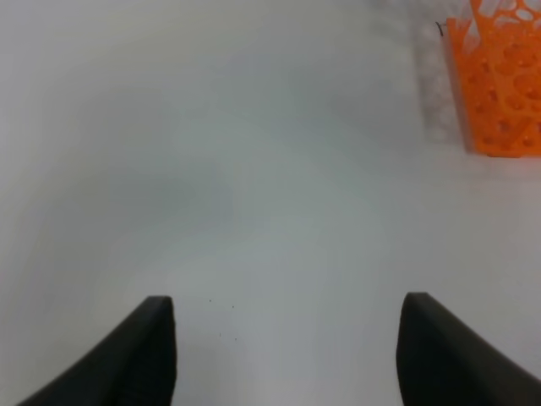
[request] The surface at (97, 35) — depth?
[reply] Approx. 19.4 in.
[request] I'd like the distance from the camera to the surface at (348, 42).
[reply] Approx. 20.3 in.
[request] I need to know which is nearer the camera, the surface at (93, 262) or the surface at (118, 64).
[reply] The surface at (93, 262).
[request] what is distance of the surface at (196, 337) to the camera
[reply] Approx. 13.9 in.
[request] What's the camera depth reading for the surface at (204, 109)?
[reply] Approx. 18.0 in.
